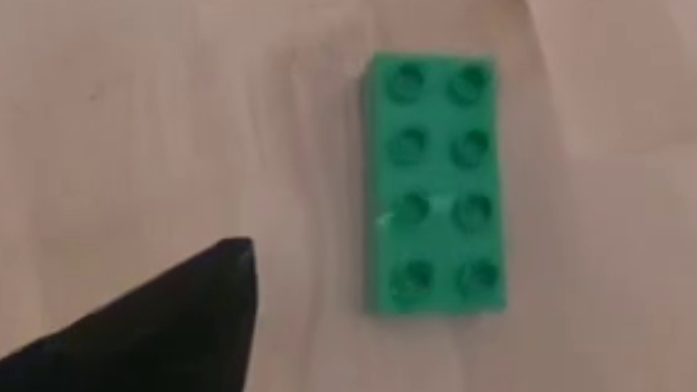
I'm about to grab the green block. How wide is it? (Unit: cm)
3.0 cm
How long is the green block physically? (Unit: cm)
5.9 cm
